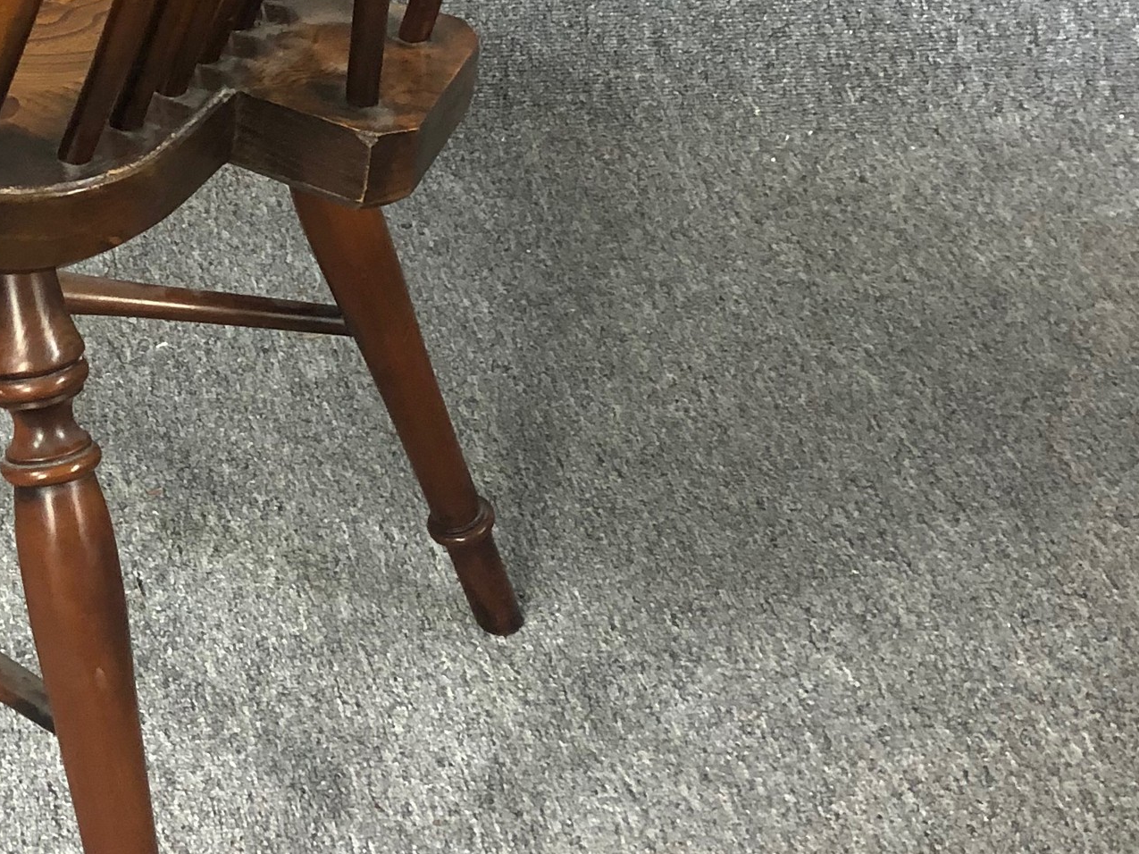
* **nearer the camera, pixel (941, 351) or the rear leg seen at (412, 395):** the rear leg seen at (412, 395)
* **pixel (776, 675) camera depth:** 1.8 m
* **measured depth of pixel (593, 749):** 1.8 m
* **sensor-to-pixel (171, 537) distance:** 1.9 m
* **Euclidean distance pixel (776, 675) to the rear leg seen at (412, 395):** 0.2 m
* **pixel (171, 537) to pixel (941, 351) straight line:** 0.5 m
